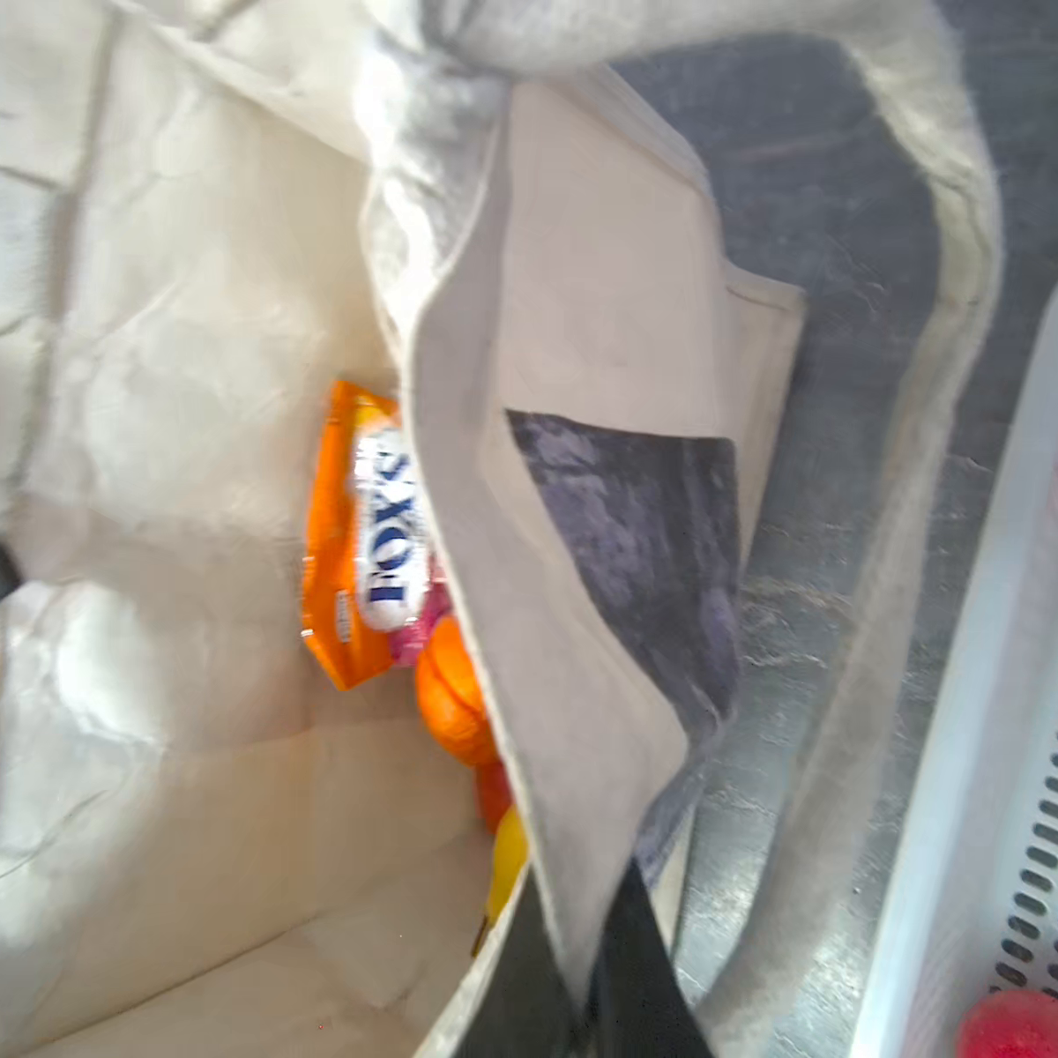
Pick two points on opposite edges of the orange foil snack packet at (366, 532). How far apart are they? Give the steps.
Actual size ≈ 12.4 cm
Edge pixels: (363, 389), (371, 676)
Apparent size = √((371 − 363)² + (676 − 389)²) = 287 px
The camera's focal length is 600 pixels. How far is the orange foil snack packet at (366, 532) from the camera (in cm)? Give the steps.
Distance from the camera = focal length × actual size ÷ apparent size = 600 × 12.4 ÷ 287 = 25.9 cm
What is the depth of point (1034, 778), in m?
0.255
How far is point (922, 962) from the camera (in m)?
0.188
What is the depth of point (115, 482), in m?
0.213
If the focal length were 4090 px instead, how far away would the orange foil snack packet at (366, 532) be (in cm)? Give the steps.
Distance from the camera = focal length × actual size ÷ apparent size = 4090 × 12.4 ÷ 287 = 176.7 cm
